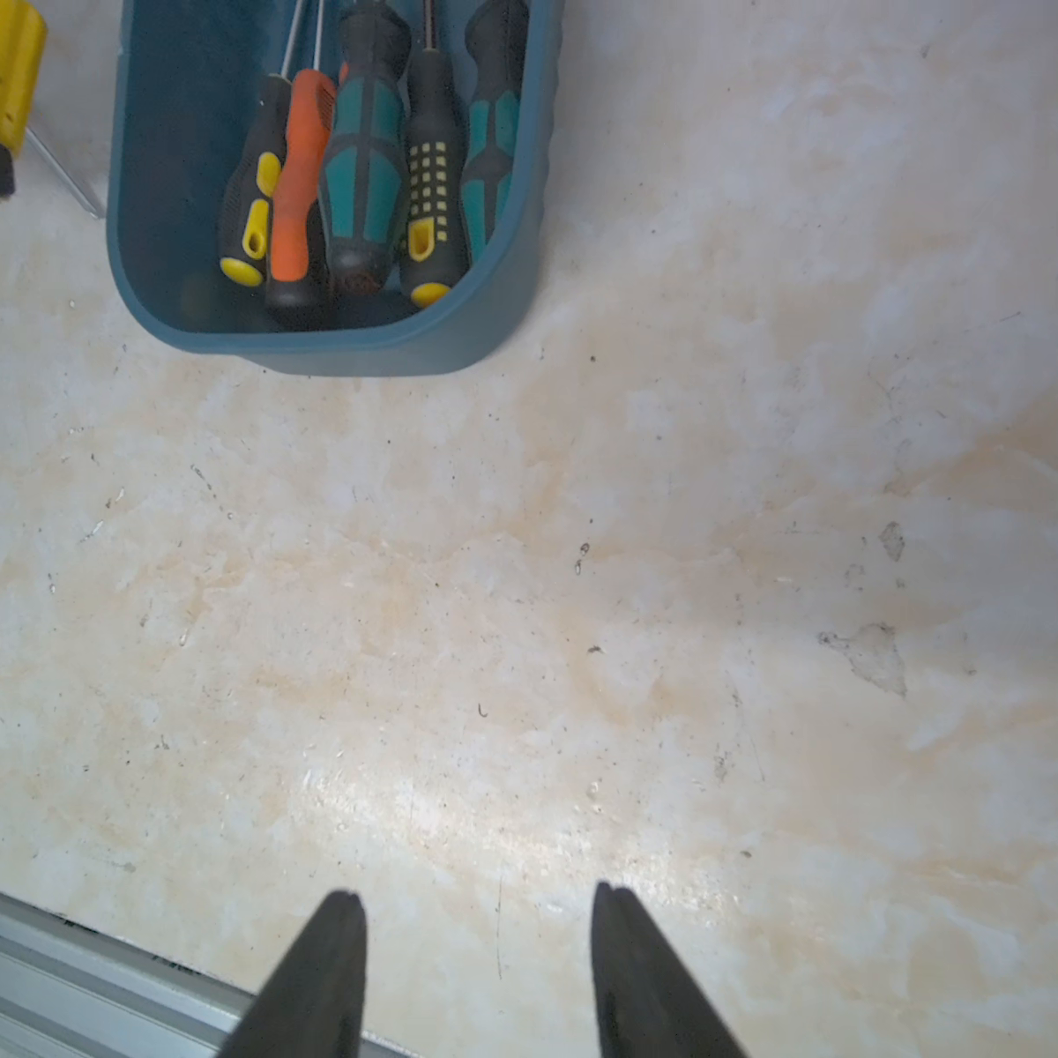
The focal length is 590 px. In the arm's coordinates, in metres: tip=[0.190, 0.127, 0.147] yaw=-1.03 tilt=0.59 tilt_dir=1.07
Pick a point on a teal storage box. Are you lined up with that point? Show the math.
Teal storage box: pixel (201, 49)
Going straight down, the gripper lands at: (601, 719)
Offset right in the picture ~ -0.155 m
Offset up in the picture ~ 0.251 m
Picture right, in the arm's axes = (cos(yaw), sin(yaw)) = (cos(-1.03), sin(-1.03)) = (0.515, -0.857)
Picture up, in the arm's axes = (-sin(yaw), cos(yaw)) = (0.857, 0.515)
Move = offset right * picture right + offset up * picture up = -0.155 * (0.515, -0.857) + 0.251 * (0.857, 0.515) = (0.135, 0.262) m
New position = tip + move = (0.190, 0.127) + (0.135, 0.262) = (0.325, 0.389) m
Distance to move = sqrt(0.135**2 + 0.262**2) = 0.295 m
Lined up (within 0.02 m)? 0.295 >= 0.02, so no
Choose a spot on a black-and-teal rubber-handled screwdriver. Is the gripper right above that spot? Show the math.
Black-and-teal rubber-handled screwdriver: pixel (365, 148)
Going straight down, the gripper lands at: (601, 719)
Offset right in the picture ~ -0.071 m
Offset up in the picture ~ 0.185 m
Picture right, in the arm's axes = (cos(yaw), sin(yaw)) = (cos(-1.03), sin(-1.03)) = (0.515, -0.857)
Picture up, in the arm's axes = (-sin(yaw), cos(yaw)) = (0.857, 0.515)
Move = offset right * picture right + offset up * picture up = -0.071 * (0.515, -0.857) + 0.185 * (0.857, 0.515) = (0.122, 0.156) m
New position = tip + move = (0.190, 0.127) + (0.122, 0.156) = (0.312, 0.283) m
Distance to move = sqrt(0.122**2 + 0.156**2) = 0.198 m
Lined up (within 0.02 m)? 0.198 >= 0.02, so no
